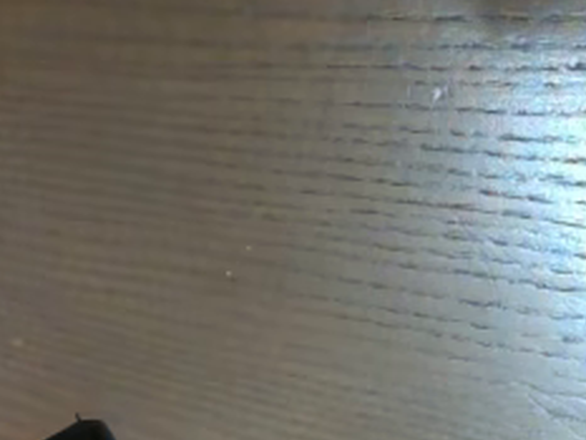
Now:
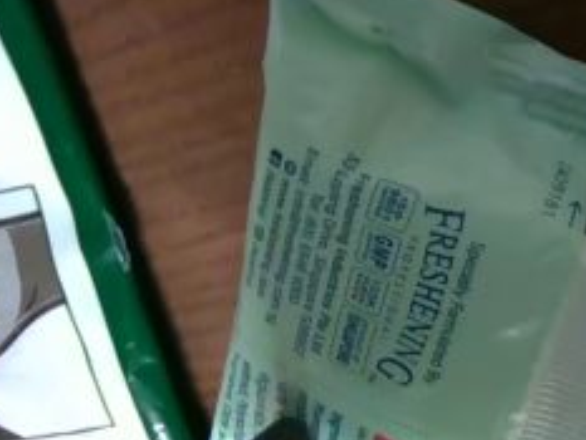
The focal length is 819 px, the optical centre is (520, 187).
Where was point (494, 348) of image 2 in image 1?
out of view
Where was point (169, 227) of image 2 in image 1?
out of view
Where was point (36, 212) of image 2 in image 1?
out of view
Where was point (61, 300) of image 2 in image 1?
out of view
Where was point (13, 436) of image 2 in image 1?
out of view
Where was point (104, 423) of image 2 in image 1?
out of view
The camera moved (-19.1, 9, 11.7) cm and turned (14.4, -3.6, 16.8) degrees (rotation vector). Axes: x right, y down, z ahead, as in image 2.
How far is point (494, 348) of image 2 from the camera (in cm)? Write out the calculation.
Match in image 1: out of view, so can't triangulate
Depth ≈ 8.1 cm
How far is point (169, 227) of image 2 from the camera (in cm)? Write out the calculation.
Match in image 1: out of view, so can't triangulate
Depth ≈ 11.5 cm
